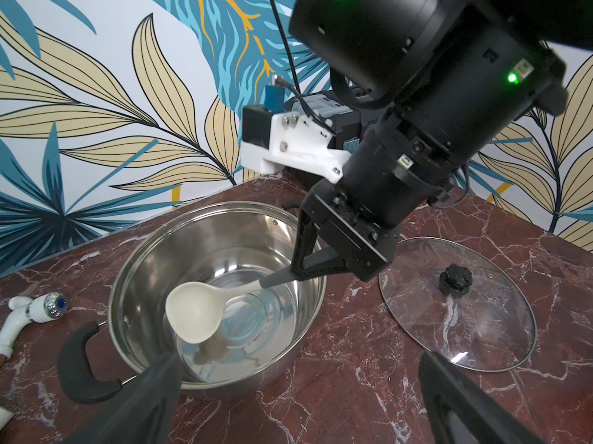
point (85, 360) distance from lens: 0.240 m.
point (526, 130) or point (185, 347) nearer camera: Point (185, 347).
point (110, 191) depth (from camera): 0.519 m.
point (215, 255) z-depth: 0.434 m.
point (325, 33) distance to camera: 0.119 m.
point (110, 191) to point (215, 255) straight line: 0.283 m.
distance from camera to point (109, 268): 0.467 m.
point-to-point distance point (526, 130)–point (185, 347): 0.805 m.
